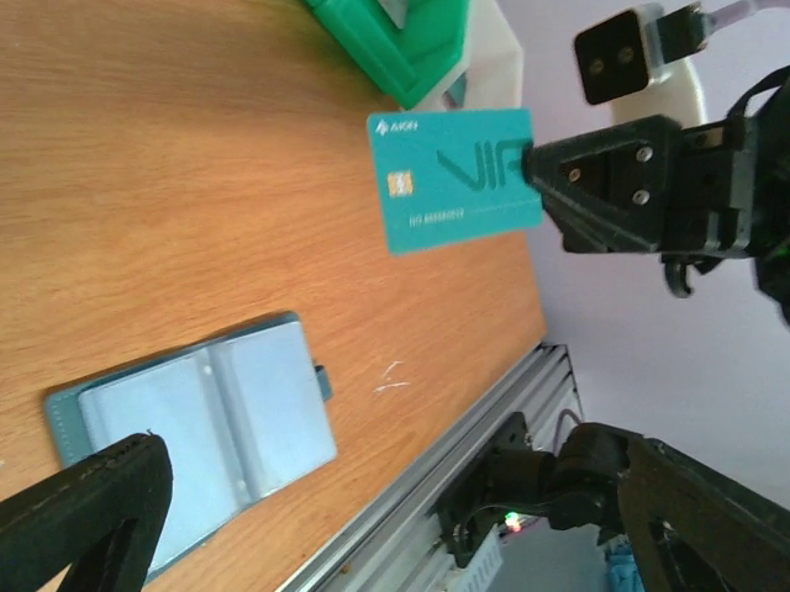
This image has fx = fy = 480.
* **the teal VIP card at [451, 184] distance along gripper axis:** 0.13 m
* **lateral correction for the teal VIP card at [451, 184]:** right by 0.02 m
